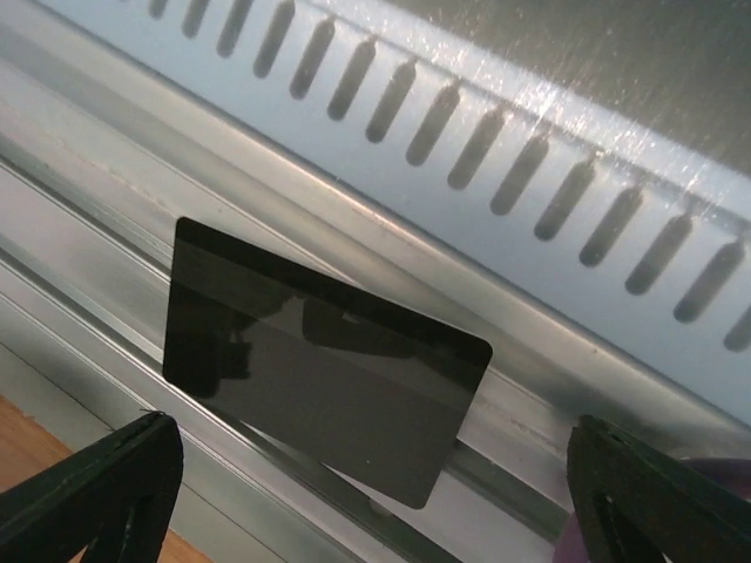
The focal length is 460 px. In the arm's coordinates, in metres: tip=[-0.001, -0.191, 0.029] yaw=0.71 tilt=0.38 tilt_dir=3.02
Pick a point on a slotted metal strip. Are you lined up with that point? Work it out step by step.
Slotted metal strip: pixel (494, 177)
Going straight down, the gripper lands at: (396, 401)
Offset right in the picture: about 0.021 m
Offset up in the picture: about 0.055 m
Picture right, in the arm's axes = (cos(yaw), sin(yaw)) = (cos(0.71), sin(0.71)) = (0.758, 0.652)
Picture up, in the arm's axes = (-sin(yaw), cos(yaw)) = (-0.652, 0.758)
Move = offset right * picture right + offset up * picture up = 0.021 * (0.758, 0.652) + 0.055 * (-0.652, 0.758) = (-0.020, 0.055) m
Target = tip + move = (-0.001, -0.191) + (-0.020, 0.055) = (-0.021, -0.136) m
Length of the move = sqrt((-0.020)^2 + 0.055^2) = 0.059 m
Lined up (within 0.02 m)? 0.059 >= 0.02, so no
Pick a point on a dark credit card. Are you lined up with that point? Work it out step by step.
Dark credit card: pixel (323, 377)
Going straight down, the gripper lands at: (396, 401)
Offset right in the picture: about -0.020 m
Offset up in the picture: about 0.004 m
Picture right, in the arm's axes = (cos(yaw), sin(yaw)) = (cos(0.71), sin(0.71)) = (0.758, 0.652)
Picture up, in the arm's axes = (-sin(yaw), cos(yaw)) = (-0.652, 0.758)
Move = offset right * picture right + offset up * picture up = -0.020 * (0.758, 0.652) + 0.004 * (-0.652, 0.758) = (-0.018, -0.010) m
Target = tip + move = (-0.001, -0.191) + (-0.018, -0.010) = (-0.019, -0.201) m
Length of the move = sqrt((-0.018)^2 + (-0.010)^2) = 0.021 m
Lined up (within 0.02 m)? 0.021 >= 0.02, so no
